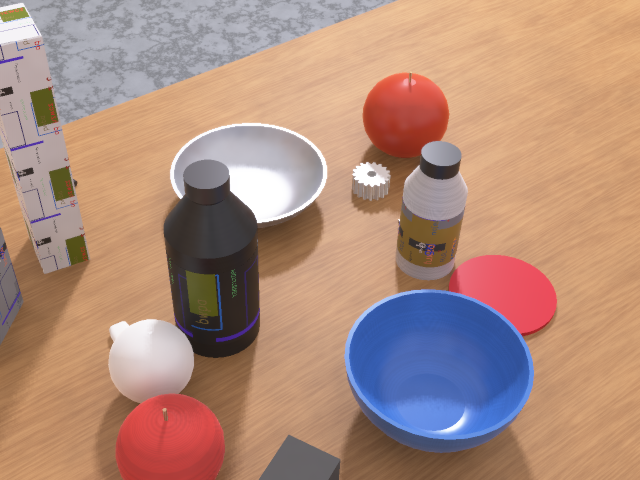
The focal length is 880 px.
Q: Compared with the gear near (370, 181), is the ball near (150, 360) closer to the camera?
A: yes
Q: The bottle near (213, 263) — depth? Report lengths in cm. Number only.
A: 58.0
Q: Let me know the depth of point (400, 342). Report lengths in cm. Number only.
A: 64.2
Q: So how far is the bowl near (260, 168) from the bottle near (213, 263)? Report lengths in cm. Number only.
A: 23.7
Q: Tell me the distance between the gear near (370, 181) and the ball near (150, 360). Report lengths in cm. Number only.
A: 28.2
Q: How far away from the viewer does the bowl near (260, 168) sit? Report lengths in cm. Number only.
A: 80.2
